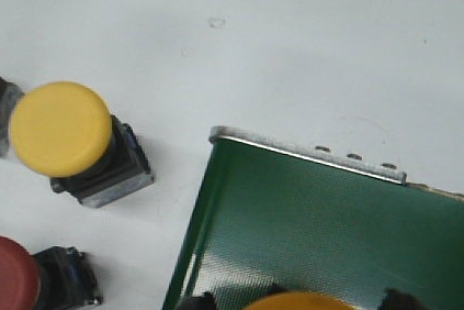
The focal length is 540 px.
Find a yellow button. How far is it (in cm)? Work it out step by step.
Pixel: (60, 120)
Opposite edges: (15, 152), (106, 106)
Size in the image = √((106 - 15)² + (152 - 106)²) = 102 px
Actual size ≈ 3.7 cm
Distance = focal length · actual size / size in the image = 540 · 3.7 / 102 = 19.6 cm
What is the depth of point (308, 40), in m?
0.298
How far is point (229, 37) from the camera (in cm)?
29.7
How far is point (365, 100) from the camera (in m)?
0.293
